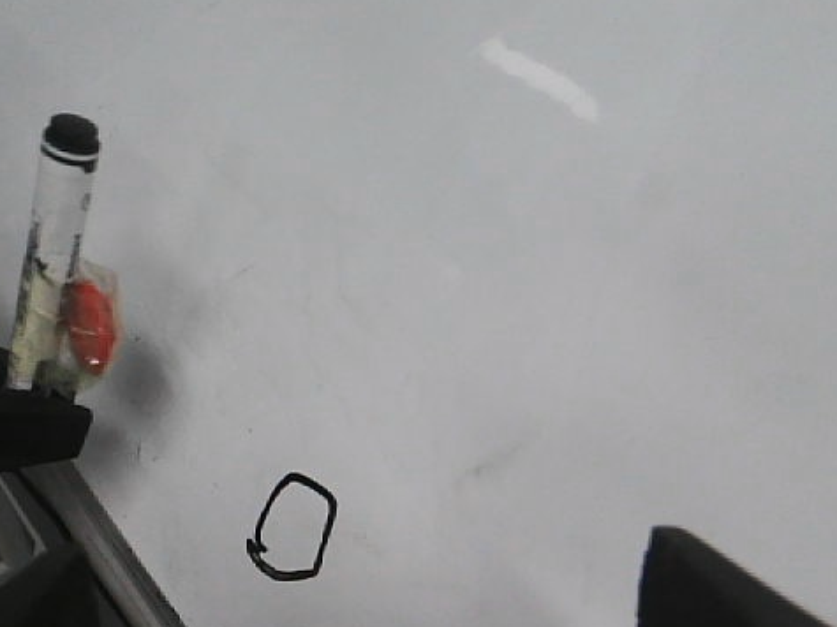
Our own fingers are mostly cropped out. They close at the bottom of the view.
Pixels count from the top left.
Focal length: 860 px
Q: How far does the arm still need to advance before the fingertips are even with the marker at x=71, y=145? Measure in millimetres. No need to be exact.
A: Around 140 millimeters
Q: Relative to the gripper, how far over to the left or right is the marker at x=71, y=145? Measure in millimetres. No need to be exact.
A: 79 millimeters to the left
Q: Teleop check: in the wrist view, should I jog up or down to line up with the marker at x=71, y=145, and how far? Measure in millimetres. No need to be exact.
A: 45 millimeters up
